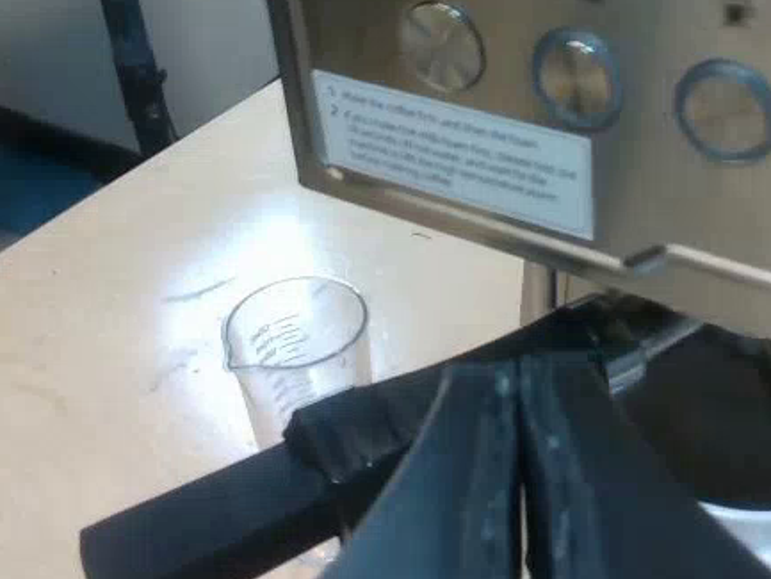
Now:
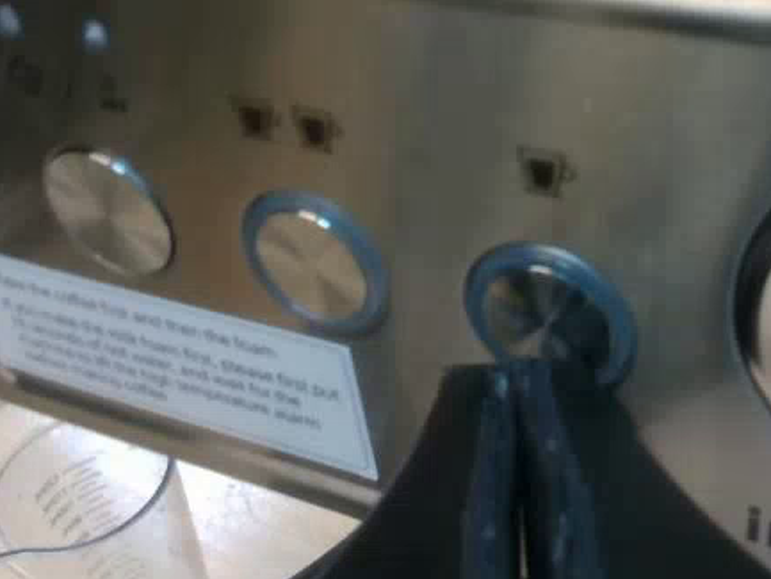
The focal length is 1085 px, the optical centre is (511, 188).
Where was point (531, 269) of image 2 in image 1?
[720, 79]
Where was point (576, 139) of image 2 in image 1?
out of view
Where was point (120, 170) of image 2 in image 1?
[455, 15]
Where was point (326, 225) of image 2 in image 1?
[591, 51]
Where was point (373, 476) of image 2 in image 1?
[588, 237]
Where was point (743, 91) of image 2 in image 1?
out of view
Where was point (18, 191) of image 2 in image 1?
[379, 32]
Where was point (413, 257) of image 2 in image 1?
[644, 73]
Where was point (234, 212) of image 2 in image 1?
[528, 44]
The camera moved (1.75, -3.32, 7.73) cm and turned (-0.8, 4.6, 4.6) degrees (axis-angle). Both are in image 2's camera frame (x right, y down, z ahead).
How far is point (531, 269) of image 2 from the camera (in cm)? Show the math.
Same point in image 1: (720, 79)
Lens distortion: small
Without the rotation = (720, 79) rotated by (0.8, -4.6, -4.6) degrees = (621, 52)
Parallax in y = 52 - 269 = -217 px
Pixels from centre = 52 - 188 = -136 px
Depth = (focal length · move down - pixels from centre · move ahead) / parallax = (1085 · (-3.32) - (-136) · 7.73) / (-217) = (-3602.2 - (-1051.28)) / (-217) = -2550.92 / (-217) = 11.8 cm
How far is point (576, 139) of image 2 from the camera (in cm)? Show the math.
Same point in image 1: out of view, so can't triangulate
Estimated depth ≈ 10.7 cm
